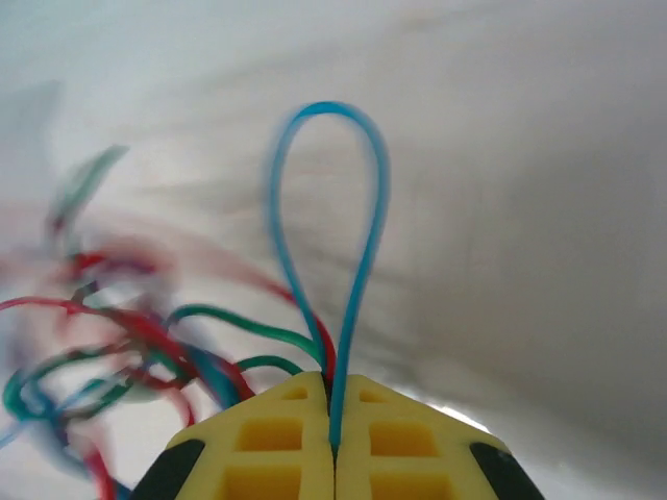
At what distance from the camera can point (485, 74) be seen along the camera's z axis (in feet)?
0.309

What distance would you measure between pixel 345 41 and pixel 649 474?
124 mm

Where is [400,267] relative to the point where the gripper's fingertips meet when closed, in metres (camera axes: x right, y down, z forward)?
(0.017, -0.029, 0.015)

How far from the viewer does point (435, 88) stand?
0.328 ft

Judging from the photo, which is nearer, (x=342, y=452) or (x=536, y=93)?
(x=342, y=452)

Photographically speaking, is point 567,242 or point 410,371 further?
point 410,371

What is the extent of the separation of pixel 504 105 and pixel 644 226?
0.039 metres

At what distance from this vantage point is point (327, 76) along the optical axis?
113 mm

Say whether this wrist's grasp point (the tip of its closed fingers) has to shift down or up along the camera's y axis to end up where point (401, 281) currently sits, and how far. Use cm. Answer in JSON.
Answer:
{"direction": "up", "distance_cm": 2.5}

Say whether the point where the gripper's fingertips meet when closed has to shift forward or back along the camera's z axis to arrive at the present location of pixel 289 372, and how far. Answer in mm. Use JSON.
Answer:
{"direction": "forward", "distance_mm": 33}

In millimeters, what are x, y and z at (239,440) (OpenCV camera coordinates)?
(-15, 30, 65)

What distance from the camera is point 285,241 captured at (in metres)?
0.125

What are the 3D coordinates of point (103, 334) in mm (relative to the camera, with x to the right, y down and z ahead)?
(-97, 36, 174)

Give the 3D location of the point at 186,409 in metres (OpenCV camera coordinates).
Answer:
(-0.055, 0.060, 0.153)

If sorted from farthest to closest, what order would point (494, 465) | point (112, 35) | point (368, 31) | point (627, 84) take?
point (112, 35)
point (368, 31)
point (627, 84)
point (494, 465)

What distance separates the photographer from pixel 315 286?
0.122 m

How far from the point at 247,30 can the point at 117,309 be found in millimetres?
120

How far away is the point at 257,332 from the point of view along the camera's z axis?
134 mm

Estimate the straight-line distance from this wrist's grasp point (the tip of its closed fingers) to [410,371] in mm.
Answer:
26

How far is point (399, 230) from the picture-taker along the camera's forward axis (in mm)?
108

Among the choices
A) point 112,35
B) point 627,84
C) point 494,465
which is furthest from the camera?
point 112,35

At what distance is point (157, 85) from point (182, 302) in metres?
0.078

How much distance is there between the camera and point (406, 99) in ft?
0.339

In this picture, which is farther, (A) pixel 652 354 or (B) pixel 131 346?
(B) pixel 131 346

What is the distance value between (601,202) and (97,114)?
17.5 centimetres

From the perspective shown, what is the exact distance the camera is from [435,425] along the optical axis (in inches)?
2.69

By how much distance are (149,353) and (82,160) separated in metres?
0.085
